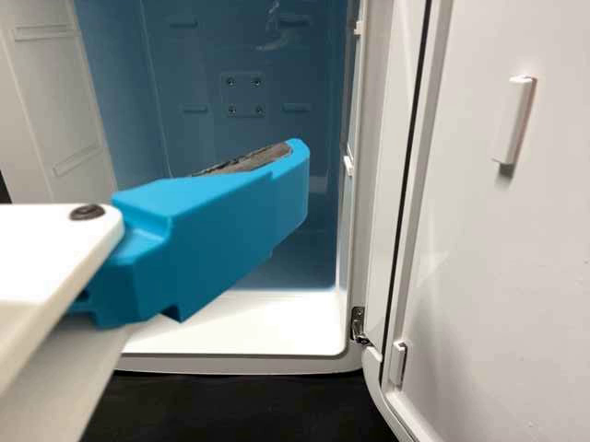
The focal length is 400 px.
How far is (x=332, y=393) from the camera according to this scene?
0.34 metres

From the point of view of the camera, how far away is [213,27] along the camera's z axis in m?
0.41

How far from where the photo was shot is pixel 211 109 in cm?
45.1

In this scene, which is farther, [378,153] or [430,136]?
[378,153]

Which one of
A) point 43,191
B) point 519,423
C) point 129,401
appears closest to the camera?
point 519,423

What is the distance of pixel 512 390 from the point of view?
0.19 meters

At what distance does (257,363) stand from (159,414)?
87mm

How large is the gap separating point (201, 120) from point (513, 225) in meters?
0.36

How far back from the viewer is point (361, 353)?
1.103 ft

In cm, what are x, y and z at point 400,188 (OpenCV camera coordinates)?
(6.4, -2.0, 23.7)

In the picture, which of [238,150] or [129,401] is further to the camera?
[238,150]

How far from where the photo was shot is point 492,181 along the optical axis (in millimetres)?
180

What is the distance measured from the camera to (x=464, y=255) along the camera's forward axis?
8.10 inches

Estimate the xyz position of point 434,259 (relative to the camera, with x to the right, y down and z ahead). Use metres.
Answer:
(0.081, 0.021, 0.227)

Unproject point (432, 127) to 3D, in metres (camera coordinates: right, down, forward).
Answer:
(0.073, -0.049, 0.208)

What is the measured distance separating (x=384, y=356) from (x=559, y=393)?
0.13m

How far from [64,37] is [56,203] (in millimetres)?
120

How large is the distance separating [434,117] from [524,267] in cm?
8.4

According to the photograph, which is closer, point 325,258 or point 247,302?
point 247,302

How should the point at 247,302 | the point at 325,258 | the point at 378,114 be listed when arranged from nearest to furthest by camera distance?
the point at 378,114, the point at 247,302, the point at 325,258

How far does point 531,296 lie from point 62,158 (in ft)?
0.99

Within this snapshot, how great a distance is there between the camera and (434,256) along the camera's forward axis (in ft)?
0.74

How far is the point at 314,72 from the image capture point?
429mm
